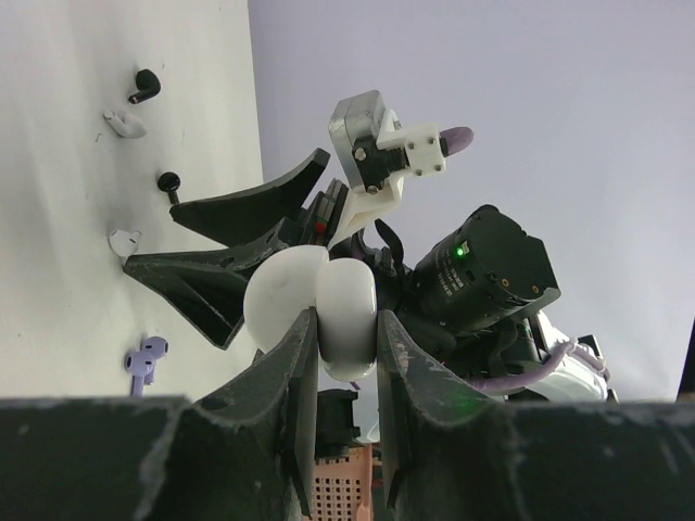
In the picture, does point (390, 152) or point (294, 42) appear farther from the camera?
point (294, 42)

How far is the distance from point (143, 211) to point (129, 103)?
7.0 centimetres

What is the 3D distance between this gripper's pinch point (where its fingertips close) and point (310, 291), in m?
0.017

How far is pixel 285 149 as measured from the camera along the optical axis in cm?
79.1

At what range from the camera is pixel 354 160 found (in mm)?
202

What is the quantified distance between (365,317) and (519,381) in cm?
19.5

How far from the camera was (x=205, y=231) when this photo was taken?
0.307 meters

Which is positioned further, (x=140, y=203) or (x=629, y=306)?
(x=629, y=306)

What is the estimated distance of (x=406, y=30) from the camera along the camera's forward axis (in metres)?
0.739

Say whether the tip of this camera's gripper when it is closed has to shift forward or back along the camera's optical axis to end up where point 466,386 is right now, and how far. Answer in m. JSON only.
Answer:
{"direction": "back", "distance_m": 0.066}

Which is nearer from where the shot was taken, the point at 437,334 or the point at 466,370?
the point at 437,334

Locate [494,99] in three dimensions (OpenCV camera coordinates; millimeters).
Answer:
(257, -294, 771)

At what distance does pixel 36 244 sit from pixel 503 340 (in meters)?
0.264

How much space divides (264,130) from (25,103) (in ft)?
2.041

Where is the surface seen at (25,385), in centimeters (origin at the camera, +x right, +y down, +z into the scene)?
(-13.8, 5.3, 17.6)

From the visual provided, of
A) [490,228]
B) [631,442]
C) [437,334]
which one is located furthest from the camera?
[437,334]

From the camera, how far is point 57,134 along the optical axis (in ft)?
0.662

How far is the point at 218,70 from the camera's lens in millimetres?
491

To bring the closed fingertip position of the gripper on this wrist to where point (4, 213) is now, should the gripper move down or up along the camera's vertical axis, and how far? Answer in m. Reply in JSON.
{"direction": "up", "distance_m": 0.038}

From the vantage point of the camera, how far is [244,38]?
0.642m

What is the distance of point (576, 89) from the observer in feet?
2.516

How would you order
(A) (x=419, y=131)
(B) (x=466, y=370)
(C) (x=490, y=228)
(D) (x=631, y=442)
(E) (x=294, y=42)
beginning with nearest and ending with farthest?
(D) (x=631, y=442), (A) (x=419, y=131), (C) (x=490, y=228), (B) (x=466, y=370), (E) (x=294, y=42)

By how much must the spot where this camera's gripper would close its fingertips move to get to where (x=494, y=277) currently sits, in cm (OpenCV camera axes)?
(7.4, -1.0, 6.6)

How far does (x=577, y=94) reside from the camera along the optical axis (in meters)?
0.769

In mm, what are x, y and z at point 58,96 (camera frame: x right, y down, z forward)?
(-144, -80, 204)

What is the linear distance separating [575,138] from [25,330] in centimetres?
86.8
